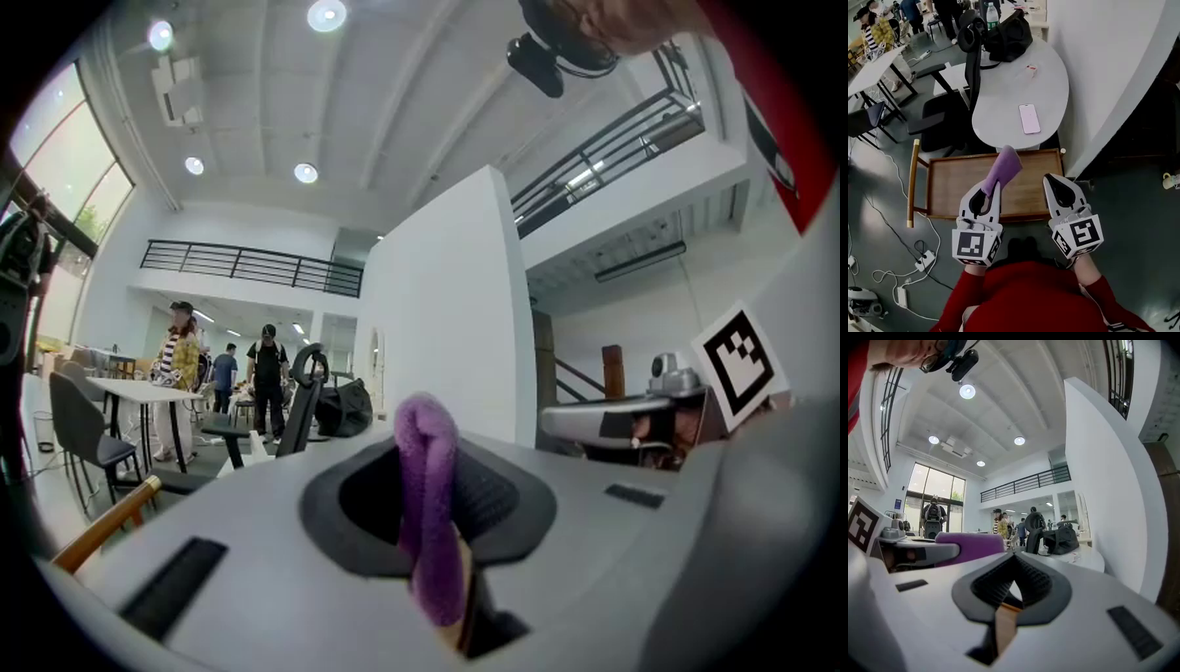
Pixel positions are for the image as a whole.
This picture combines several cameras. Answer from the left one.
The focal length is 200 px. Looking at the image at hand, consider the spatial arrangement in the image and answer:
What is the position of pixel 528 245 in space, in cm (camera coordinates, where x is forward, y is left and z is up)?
(206.5, -127.3, 106.0)

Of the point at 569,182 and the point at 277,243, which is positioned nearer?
the point at 569,182

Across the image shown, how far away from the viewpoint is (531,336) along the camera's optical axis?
22.88 inches

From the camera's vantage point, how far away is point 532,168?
10.112ft

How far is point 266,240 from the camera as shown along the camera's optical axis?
3574 mm

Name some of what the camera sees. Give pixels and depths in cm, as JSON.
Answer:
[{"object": "cloth", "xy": [428, 509], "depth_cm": 8.0}]

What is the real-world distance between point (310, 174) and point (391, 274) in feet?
10.92

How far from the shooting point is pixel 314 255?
407.8 cm

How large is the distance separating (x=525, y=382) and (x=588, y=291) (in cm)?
286.4

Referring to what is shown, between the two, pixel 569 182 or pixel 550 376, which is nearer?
pixel 550 376

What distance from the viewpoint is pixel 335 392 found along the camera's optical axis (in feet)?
2.81

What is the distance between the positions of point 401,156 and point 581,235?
417.0 cm

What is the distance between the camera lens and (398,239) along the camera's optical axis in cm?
198.2

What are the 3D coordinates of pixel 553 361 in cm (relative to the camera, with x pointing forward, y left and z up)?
(61.9, -46.6, -9.7)

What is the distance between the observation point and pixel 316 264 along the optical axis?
4.01 metres

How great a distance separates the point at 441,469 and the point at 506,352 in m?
0.55

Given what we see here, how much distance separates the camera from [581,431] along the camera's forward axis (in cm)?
11.3

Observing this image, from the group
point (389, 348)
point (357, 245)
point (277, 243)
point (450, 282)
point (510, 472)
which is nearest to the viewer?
point (510, 472)
